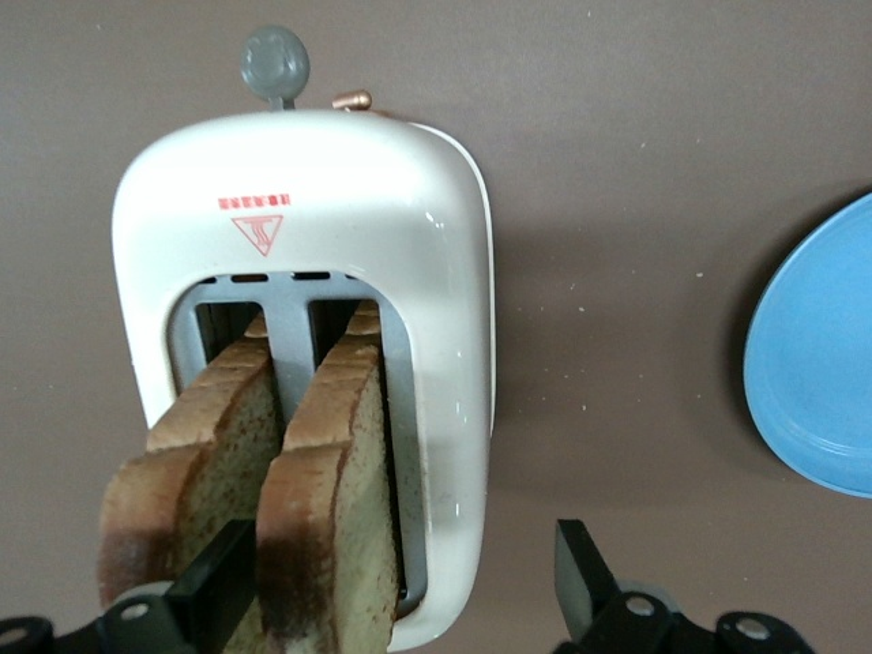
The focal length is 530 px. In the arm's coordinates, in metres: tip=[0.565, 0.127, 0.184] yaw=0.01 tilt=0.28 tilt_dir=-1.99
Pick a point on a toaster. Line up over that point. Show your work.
Toaster: at (342, 177)
Going straight down, the gripper lands at: (422, 473)
Error right in the image ≈ -0.022 m
Error up in the image ≈ 0.104 m
Image right, in the arm's axes = (cos(yaw), sin(yaw)) = (cos(0.01), sin(0.01)) = (1.000, 0.010)
Image up, in the arm's axes = (-sin(yaw), cos(yaw)) = (-0.010, 1.000)
Move = error right × image right + error up × image up = -0.022 × (1.000, 0.010) + 0.104 × (-0.010, 1.000) = (-0.023, 0.104) m
Target = tip + move = (0.565, 0.127) + (-0.023, 0.104) = (0.542, 0.231) m
Distance to move = √((-0.023)² + 0.104²) = 0.107 m
Lined up before moving (within 0.02 m)? 0.107 ≥ 0.02, so no
